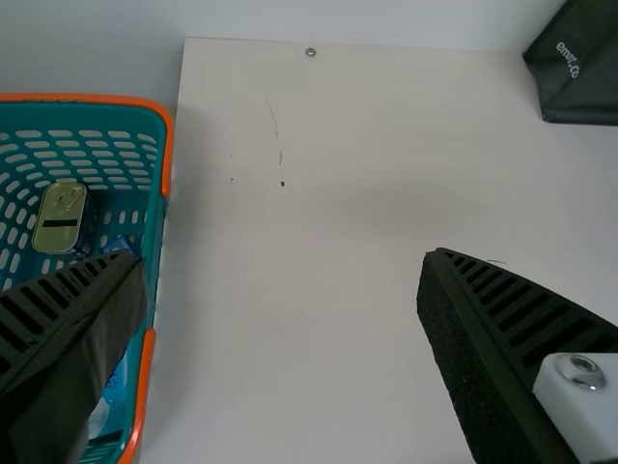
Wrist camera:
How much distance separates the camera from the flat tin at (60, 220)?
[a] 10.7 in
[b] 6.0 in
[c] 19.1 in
c
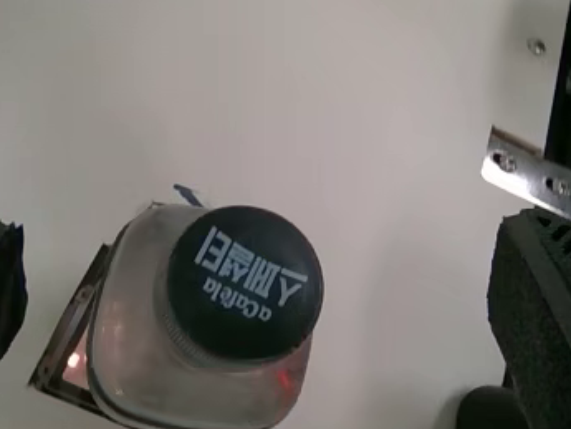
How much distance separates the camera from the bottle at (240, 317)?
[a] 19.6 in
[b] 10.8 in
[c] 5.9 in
c
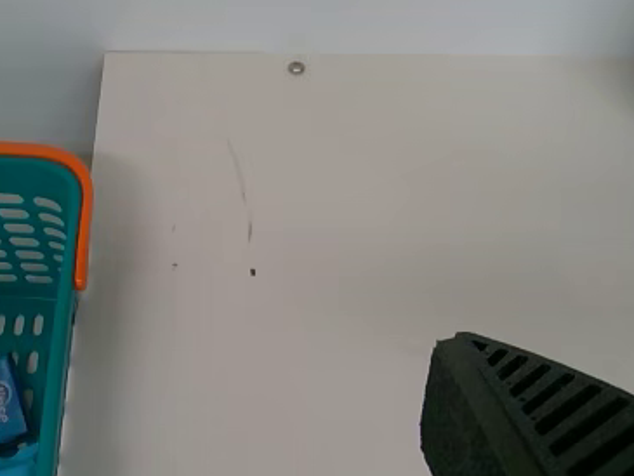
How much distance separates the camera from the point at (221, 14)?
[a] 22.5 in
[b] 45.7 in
a
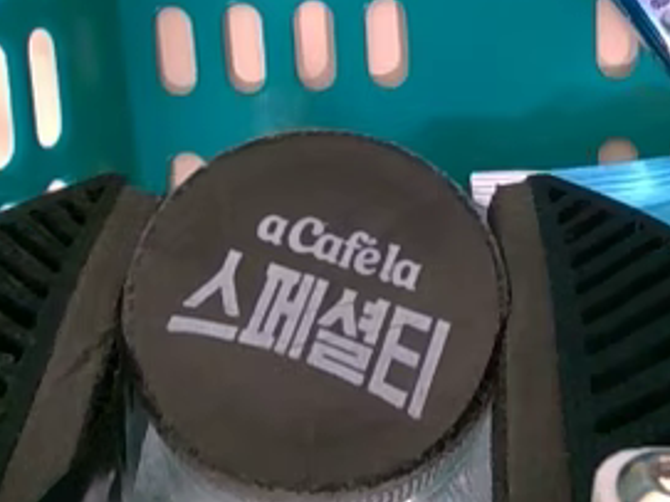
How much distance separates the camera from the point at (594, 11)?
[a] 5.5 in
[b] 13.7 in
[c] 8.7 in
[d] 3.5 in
c
